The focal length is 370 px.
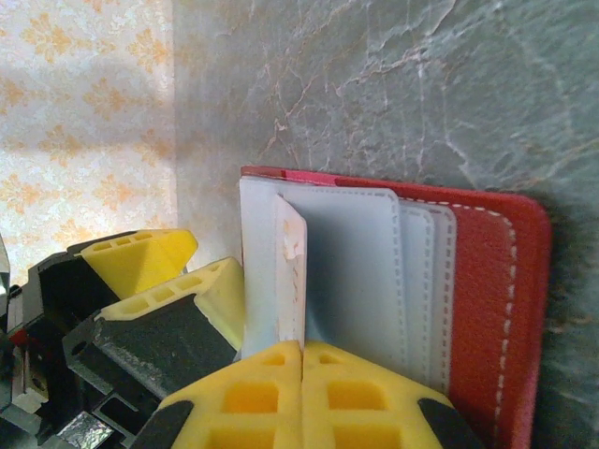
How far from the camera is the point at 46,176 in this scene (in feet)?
1.75

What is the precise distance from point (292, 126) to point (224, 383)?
97 mm

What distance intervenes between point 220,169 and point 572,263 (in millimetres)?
238

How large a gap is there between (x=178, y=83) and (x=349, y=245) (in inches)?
18.42

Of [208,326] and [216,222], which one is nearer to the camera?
[208,326]

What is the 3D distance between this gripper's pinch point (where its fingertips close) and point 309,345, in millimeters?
9

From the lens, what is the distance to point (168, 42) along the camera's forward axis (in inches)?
21.08

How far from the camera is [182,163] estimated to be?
1.610 ft

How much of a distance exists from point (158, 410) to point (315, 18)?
0.12 meters

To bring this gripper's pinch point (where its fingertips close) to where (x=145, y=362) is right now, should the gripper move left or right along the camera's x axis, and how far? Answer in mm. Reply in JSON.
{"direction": "left", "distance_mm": 59}

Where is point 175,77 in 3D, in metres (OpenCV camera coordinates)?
(-0.176, -0.199, 0.500)

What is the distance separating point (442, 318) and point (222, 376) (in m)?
0.04

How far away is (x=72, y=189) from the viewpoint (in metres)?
0.55

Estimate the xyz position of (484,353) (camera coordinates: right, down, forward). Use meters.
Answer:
(0.030, 0.022, 0.061)

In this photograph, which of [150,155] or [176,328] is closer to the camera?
[176,328]

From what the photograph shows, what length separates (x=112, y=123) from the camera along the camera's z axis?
0.54 m

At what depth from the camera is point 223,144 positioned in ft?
0.83

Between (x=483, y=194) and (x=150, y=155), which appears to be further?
(x=150, y=155)

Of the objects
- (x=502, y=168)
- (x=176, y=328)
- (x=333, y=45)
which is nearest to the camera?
(x=502, y=168)

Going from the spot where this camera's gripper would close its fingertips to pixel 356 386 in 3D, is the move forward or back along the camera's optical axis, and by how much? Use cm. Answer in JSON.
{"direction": "back", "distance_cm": 2.2}

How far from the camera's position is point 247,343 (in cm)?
16.5

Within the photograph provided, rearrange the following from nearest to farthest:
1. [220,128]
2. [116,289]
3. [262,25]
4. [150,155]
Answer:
[262,25] < [116,289] < [220,128] < [150,155]

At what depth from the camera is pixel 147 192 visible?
0.60 metres

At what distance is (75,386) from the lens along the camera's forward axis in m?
0.14

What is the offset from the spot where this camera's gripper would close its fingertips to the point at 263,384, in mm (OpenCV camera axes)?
(-8, -3, -22)

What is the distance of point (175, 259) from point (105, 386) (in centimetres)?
10.6

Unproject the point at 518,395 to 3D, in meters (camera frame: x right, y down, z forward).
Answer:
(0.033, 0.027, 0.056)
